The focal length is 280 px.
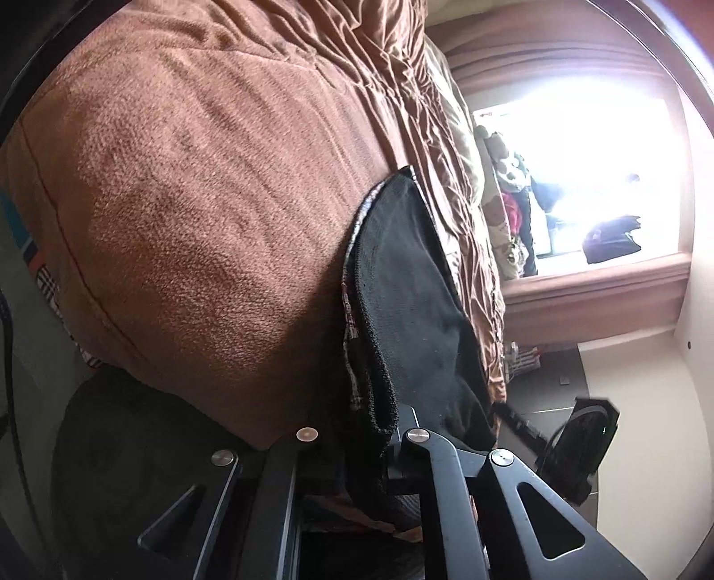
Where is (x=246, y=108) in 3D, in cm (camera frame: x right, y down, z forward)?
(-6.2, -11.0, 11.2)

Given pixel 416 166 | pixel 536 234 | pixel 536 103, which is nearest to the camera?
pixel 416 166

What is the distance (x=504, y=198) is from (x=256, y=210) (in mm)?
1939

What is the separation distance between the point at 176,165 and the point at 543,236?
9.384 ft

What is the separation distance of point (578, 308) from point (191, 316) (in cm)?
227.4

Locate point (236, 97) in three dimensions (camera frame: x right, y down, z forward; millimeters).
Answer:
(-66, -114, 105)

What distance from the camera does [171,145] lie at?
0.243 ft

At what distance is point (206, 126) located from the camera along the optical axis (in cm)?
9.0

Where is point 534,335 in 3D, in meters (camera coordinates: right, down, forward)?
(1.400, 0.224, 1.862)

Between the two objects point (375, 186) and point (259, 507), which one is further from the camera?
point (375, 186)

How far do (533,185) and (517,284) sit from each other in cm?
89.4

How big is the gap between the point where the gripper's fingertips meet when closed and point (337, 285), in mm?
59

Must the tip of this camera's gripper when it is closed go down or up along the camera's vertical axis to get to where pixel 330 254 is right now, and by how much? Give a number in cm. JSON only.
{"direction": "up", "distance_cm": 6.7}

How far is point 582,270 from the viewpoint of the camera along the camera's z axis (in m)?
1.49

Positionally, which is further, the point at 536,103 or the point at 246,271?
the point at 536,103

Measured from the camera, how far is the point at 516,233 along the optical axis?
1.71 metres

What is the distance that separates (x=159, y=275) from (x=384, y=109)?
0.44 metres

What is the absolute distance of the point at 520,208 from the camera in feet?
5.45

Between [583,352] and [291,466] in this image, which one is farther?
[583,352]

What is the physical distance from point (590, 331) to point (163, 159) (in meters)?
2.57

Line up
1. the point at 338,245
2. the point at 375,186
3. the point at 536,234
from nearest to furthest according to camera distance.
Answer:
the point at 338,245
the point at 375,186
the point at 536,234

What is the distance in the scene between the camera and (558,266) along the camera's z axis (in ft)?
7.03

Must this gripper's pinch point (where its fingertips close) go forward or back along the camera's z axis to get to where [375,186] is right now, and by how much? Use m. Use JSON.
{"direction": "forward", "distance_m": 0.103}

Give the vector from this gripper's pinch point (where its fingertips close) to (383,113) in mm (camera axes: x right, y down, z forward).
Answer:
(38, -329, 211)

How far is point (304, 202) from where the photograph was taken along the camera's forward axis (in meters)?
0.15

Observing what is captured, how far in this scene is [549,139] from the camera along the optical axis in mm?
1587

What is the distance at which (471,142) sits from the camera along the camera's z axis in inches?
39.16
